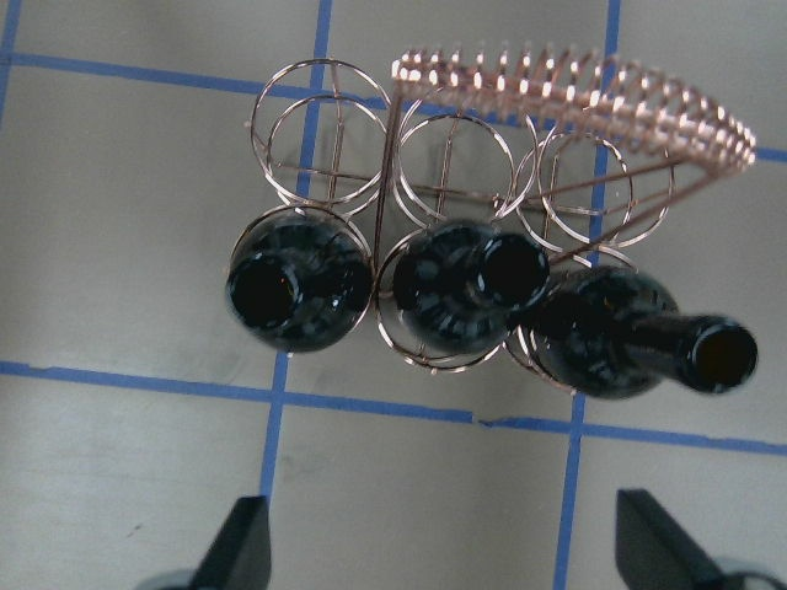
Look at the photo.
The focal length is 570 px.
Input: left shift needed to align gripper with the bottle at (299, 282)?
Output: yes
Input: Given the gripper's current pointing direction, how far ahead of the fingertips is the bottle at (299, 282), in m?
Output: 0.039 metres
